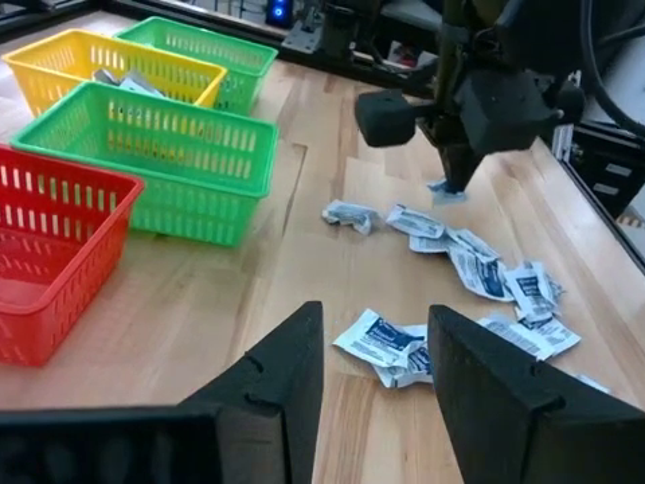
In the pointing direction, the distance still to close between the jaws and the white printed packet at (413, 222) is 30 cm.
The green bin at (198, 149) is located 32 cm from the end effector's fingertips.
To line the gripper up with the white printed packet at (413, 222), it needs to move 6 cm right.
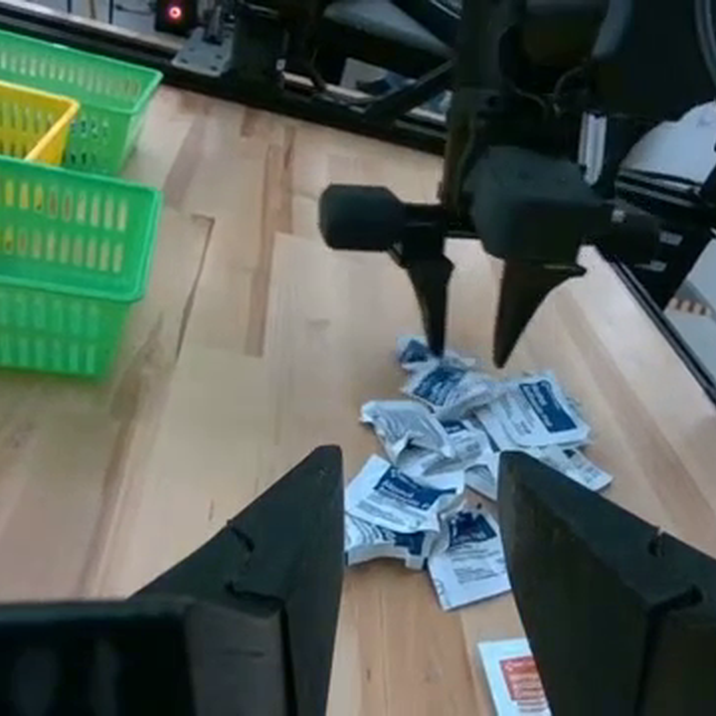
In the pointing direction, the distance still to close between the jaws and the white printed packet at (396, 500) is 16 cm.
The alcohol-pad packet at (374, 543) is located 17 cm from the end effector's fingertips.
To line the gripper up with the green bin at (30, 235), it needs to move 20 cm left.
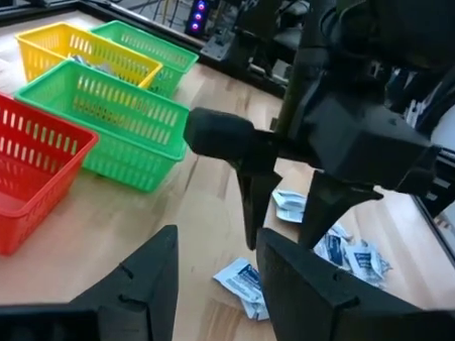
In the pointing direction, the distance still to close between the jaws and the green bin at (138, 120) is 30 cm.
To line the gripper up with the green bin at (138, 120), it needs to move 7 cm left.
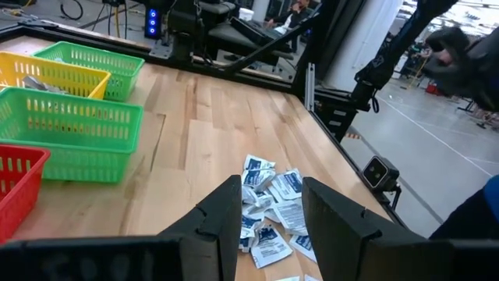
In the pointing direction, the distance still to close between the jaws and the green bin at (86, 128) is 24 cm.
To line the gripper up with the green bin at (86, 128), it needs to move 25 cm left.
